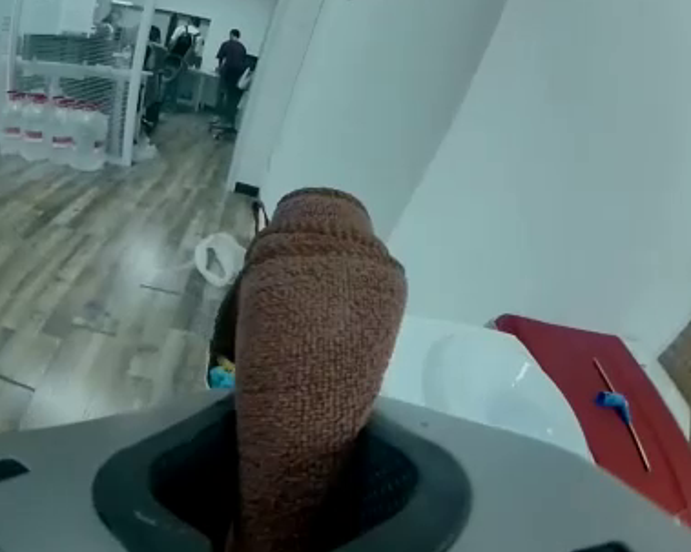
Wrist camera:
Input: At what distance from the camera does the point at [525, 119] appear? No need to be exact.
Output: 335 millimetres.
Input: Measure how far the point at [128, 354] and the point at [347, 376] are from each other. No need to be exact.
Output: 1116 millimetres.
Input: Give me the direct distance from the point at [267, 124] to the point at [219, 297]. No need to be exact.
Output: 1403 millimetres.
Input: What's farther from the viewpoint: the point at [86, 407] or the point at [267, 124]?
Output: The point at [267, 124].
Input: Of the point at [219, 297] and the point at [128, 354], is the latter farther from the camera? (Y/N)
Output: N.
